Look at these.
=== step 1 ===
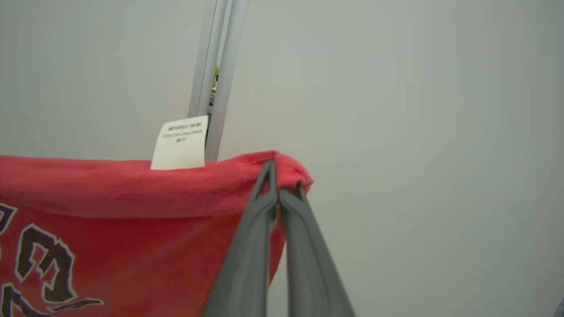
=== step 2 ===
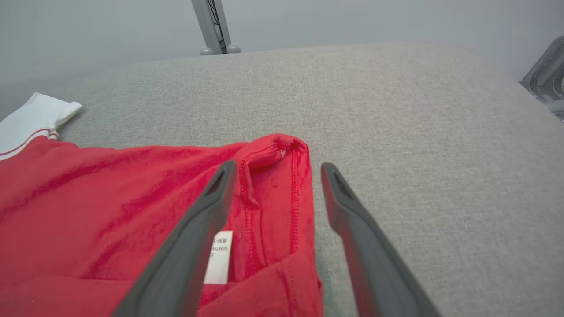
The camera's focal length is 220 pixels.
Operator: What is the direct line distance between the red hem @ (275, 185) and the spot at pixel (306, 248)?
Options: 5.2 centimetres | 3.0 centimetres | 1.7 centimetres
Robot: 5.2 centimetres
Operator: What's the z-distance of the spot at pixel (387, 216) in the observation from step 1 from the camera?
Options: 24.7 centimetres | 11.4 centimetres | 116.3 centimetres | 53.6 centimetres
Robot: 53.6 centimetres
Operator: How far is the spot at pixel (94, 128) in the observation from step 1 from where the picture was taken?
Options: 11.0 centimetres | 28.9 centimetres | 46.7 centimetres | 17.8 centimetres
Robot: 46.7 centimetres
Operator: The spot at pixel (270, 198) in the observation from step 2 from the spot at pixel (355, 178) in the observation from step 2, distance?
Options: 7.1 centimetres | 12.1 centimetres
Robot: 7.1 centimetres
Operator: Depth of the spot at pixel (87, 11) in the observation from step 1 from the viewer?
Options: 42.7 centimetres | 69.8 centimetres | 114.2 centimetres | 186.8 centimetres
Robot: 42.7 centimetres
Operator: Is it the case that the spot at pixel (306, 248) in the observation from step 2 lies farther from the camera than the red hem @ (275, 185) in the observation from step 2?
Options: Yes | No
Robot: No
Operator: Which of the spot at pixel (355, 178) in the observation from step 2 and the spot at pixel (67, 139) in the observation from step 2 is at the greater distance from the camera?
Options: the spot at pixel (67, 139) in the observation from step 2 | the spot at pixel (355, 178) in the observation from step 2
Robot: the spot at pixel (67, 139) in the observation from step 2
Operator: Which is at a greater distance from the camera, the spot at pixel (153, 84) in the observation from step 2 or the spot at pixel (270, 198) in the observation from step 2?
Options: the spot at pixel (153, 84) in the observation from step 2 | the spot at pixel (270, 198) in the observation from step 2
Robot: the spot at pixel (153, 84) in the observation from step 2
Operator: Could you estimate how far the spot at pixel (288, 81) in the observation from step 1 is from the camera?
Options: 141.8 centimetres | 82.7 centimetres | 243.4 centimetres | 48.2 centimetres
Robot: 48.2 centimetres
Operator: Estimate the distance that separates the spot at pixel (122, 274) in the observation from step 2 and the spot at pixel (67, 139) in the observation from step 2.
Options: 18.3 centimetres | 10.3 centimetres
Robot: 18.3 centimetres
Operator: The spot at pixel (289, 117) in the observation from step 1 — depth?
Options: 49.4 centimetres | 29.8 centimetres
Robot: 49.4 centimetres
